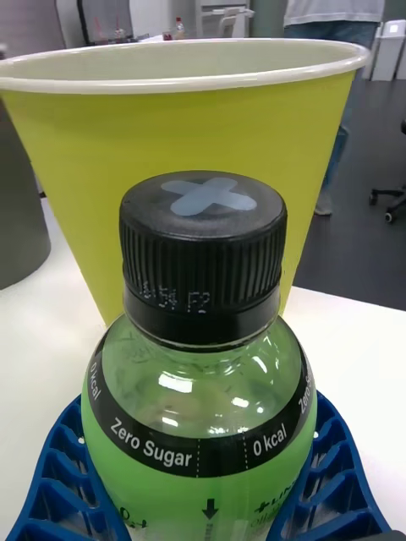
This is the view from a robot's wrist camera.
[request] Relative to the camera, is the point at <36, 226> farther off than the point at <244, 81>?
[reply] yes
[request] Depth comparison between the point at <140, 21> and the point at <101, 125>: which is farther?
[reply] the point at <140, 21>
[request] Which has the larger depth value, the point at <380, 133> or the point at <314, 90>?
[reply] the point at <380, 133>
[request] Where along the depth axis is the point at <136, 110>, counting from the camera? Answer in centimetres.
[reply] around 12.4 centimetres
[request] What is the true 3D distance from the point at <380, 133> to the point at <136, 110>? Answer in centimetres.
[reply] around 348.1 centimetres
